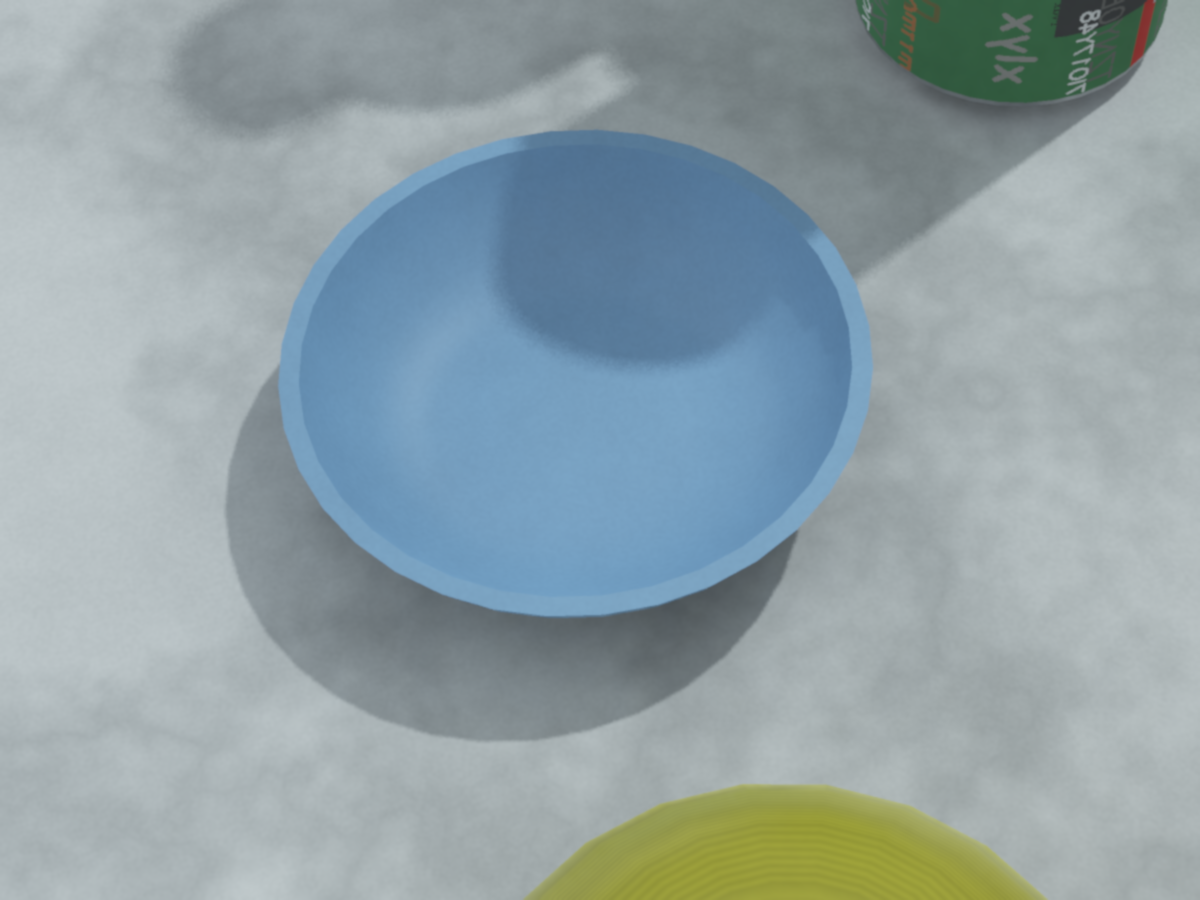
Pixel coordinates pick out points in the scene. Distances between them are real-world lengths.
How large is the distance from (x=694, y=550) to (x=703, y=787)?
3.4 centimetres

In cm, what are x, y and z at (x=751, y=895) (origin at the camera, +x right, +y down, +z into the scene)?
(1.5, 4.6, 23.2)

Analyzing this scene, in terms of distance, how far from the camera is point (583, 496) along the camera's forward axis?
33.8cm

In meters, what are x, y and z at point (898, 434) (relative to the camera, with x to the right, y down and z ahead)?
(0.045, -0.002, 0.347)

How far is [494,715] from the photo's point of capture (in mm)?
323

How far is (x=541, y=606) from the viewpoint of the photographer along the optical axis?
310 mm

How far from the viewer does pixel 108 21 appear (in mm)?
400

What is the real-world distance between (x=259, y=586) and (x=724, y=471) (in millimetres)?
71

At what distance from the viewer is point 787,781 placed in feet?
1.037

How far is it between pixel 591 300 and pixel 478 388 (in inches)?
0.94

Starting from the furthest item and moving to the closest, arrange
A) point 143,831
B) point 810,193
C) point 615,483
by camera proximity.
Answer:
point 810,193 → point 615,483 → point 143,831

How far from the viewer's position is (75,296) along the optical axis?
1.205 ft

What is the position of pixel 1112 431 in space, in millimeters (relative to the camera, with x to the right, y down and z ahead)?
(78, -3, 345)

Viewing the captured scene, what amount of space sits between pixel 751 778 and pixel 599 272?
8.8 cm

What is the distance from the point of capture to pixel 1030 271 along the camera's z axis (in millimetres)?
362

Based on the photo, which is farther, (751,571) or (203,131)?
(203,131)

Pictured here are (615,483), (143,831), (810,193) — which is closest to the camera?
(143,831)

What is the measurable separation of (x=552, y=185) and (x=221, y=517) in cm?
7.3

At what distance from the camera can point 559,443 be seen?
1.126 ft

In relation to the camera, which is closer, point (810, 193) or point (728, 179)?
point (728, 179)

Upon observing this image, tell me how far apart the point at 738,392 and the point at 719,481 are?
0.016 m

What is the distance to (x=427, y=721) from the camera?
323 mm

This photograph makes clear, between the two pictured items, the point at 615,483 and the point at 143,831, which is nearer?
the point at 143,831
